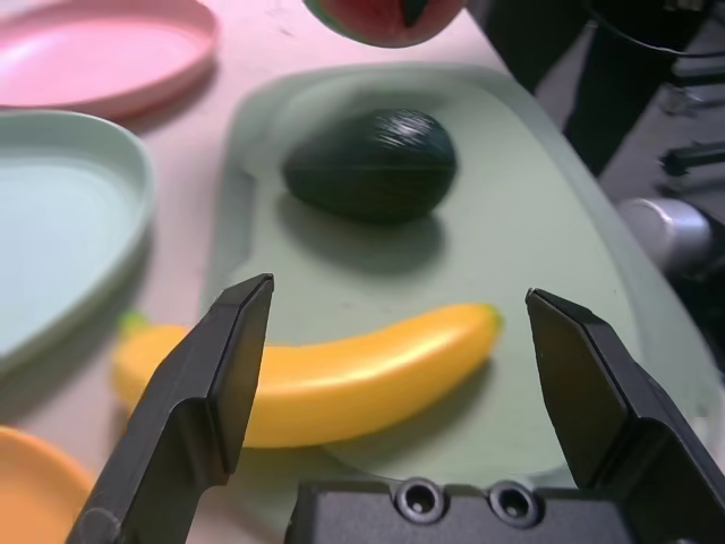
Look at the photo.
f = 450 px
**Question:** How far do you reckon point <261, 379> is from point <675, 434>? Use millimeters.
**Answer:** 110 millimeters

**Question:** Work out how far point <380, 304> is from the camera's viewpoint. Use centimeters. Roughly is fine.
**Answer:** 20 centimeters

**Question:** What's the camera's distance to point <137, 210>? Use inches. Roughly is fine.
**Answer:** 9 inches

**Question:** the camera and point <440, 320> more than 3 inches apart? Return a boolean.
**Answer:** true

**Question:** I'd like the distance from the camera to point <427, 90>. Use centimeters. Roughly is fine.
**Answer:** 33 centimeters

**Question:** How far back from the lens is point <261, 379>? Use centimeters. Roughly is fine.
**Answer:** 14 centimeters

